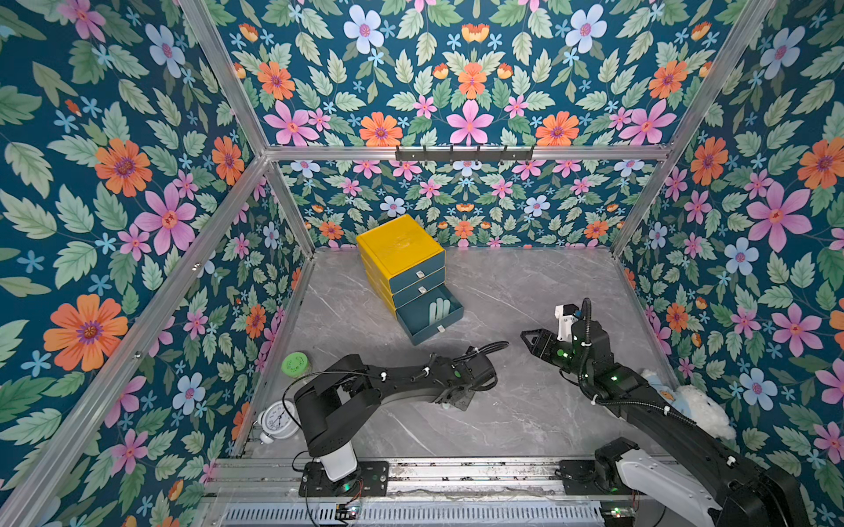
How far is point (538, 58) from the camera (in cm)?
77.2
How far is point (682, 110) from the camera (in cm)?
86.4
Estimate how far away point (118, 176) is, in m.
0.557
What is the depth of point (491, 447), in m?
0.800
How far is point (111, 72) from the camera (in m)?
0.544
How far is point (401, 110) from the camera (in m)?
0.861
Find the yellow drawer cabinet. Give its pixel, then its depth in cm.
(393, 247), 93.8 cm
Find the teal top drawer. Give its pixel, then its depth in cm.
(416, 273), 90.5 cm
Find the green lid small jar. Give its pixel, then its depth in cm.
(296, 364), 88.5 cm
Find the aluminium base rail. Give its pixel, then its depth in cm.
(524, 476), 76.3 cm
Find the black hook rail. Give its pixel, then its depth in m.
(425, 155), 0.930 m
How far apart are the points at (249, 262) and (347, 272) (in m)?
0.315
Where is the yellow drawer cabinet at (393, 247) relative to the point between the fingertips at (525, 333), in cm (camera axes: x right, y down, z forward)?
-35.9, -23.3, 11.4
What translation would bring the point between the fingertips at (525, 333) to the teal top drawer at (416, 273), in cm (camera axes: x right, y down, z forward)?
-28.8, -15.7, 8.1
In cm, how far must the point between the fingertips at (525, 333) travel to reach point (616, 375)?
25.2
